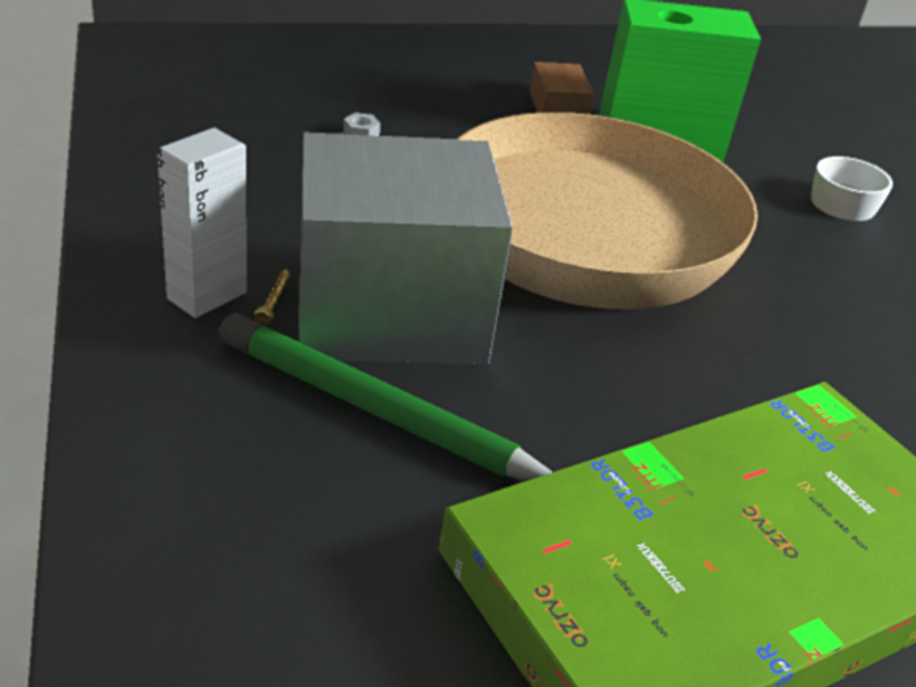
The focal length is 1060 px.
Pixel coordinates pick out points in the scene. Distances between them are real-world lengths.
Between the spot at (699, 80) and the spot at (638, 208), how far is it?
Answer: 3.3 inches
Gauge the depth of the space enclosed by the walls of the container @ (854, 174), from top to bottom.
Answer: 0.5 inches
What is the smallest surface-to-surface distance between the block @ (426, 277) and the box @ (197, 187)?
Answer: 0.9 inches
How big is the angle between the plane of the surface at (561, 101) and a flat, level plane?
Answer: 90°
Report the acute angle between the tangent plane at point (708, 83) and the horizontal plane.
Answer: 90°
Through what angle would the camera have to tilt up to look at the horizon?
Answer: 37°
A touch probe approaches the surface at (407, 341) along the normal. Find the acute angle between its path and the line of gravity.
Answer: 90°
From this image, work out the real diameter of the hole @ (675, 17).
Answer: 0.7 inches
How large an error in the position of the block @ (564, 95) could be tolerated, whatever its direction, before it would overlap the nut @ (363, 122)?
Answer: 3.7 inches
